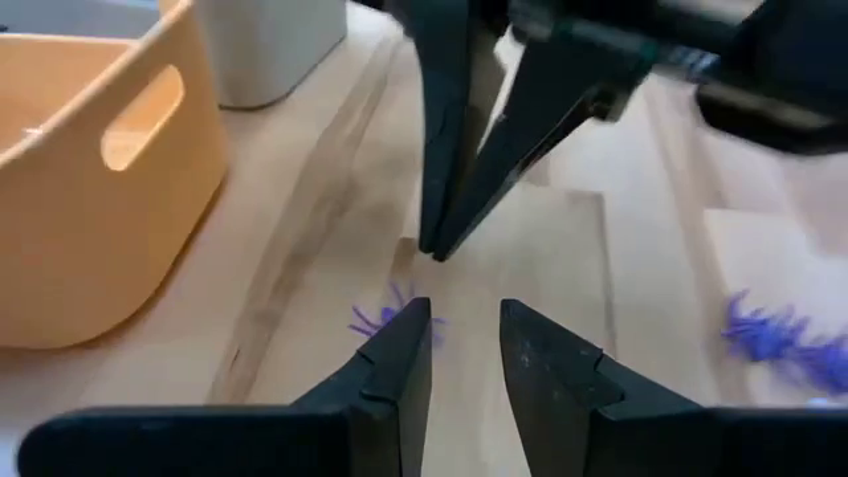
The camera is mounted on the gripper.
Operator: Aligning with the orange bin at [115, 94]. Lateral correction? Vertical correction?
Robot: 9.9 centimeters left and 5.4 centimeters up, then it's aligned.
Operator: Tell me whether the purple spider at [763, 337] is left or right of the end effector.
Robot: The answer is right.
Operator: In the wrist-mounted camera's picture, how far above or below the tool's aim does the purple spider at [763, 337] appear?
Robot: Offset is 2.8 centimeters down.
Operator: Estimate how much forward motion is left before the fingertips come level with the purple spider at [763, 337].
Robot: That'd be 3.5 centimeters.
